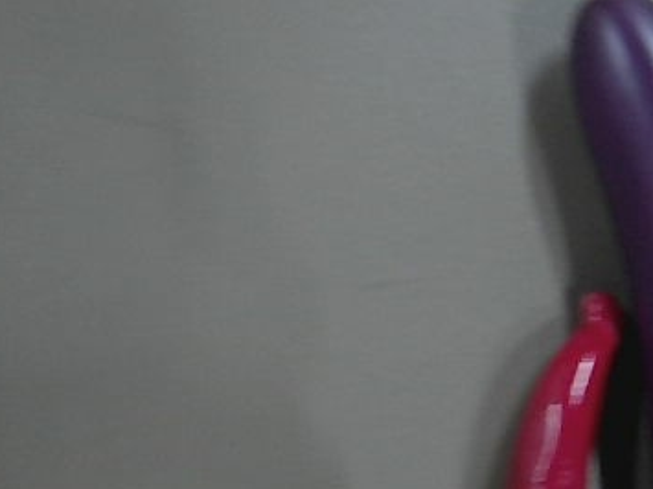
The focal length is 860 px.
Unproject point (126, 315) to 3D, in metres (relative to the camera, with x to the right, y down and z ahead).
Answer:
(-0.053, 0.019, 0.232)

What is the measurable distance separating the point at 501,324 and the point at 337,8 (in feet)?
0.332

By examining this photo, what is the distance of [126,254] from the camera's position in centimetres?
23.5

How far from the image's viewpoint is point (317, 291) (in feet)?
0.783

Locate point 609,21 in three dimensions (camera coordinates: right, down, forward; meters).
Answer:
(0.076, -0.060, 0.229)

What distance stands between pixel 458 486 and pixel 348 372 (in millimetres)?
45

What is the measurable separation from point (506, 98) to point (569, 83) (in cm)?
2.0

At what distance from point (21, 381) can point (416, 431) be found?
0.344 feet

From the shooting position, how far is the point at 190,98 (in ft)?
0.796

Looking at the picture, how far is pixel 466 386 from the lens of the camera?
0.239 m

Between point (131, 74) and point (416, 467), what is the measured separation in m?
0.132

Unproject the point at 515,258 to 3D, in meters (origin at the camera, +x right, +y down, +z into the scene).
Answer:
(0.055, 0.004, 0.246)

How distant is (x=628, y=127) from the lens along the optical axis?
223 mm

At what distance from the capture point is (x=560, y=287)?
0.806ft

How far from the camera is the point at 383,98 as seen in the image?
249 mm

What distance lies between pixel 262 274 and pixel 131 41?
0.072 m

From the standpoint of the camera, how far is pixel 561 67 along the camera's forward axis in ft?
0.836

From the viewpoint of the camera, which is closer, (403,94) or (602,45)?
(602,45)

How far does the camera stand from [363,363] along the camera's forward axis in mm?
237
